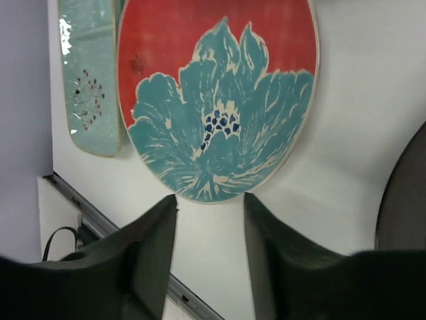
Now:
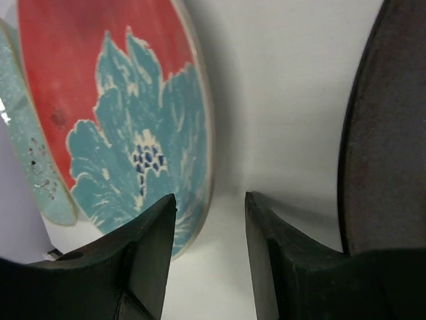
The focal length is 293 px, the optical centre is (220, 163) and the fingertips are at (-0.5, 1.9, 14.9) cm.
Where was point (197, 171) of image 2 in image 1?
[276, 143]
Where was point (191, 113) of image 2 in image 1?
[287, 103]
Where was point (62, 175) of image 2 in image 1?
[123, 112]
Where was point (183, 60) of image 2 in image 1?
[299, 66]
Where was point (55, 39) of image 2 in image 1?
[166, 3]
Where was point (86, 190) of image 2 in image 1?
[143, 131]
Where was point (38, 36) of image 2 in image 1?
out of view
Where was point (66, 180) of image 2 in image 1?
[126, 118]
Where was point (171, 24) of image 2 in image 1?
[301, 37]
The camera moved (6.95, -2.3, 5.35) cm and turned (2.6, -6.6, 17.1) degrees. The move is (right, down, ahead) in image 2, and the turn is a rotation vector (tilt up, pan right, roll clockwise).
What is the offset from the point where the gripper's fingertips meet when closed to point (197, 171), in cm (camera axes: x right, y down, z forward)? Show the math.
Match in image 1: (276, 143)
Lens distortion: small
With the camera's turn undone = (276, 143) rotated by (-2.6, 6.6, -17.1) degrees = (304, 135)
Parallax in x = 304 - 197 = 107 px
Pixels from centre = 304 - 220 = 84 px
Depth = (focal length × move right - pixels from centre × move ahead) / parallax = (293 × 6.95 - 84 × 5.35) / 107 = (2036.35 - 449.4) / 107 = 1586.95 / 107 = 14.8 cm
Right of the camera = (x - centre x) × depth / focal length = (197 - 220) × 14.8 / 293 = -1.2 cm
Down from the camera = (y - centre y) × depth / focal length = (171 - 163) × 14.8 / 293 = 0.4 cm
Offset = (right, down, depth) - fingertips = (-1.2, 0.4, 14.8) - (-0.5, 1.9, 14.9) = (-0.7, -1.5, -0.1) cm
Would closing now pinch that exact spot? maybe
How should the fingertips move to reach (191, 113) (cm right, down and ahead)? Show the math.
Match in image 1: (287, 103)
Lens distortion: small
With the camera's turn undone = (287, 103) rotated by (-2.6, 6.6, -17.1) degrees = (303, 93)
Parallax in x = 303 - 191 = 112 px
Pixels from centre = 303 - 220 = 83 px
Depth = (focal length × move right - pixels from centre × move ahead) / parallax = (293 × 6.95 - 83 × 5.35) / 112 = (2036.35 - 444.05) / 112 = 1592.3 / 112 = 14.2 cm
Right of the camera = (x - centre x) × depth / focal length = (191 - 220) × 14.2 / 293 = -1.4 cm
Down from the camera = (y - centre y) × depth / focal length = (113 - 163) × 14.2 / 293 = -2.4 cm
Offset = (right, down, depth) - fingertips = (-1.4, -2.4, 14.2) - (-0.5, 1.9, 14.9) = (-0.9, -4.3, -0.7) cm
Would closing now pinch that exact spot? no
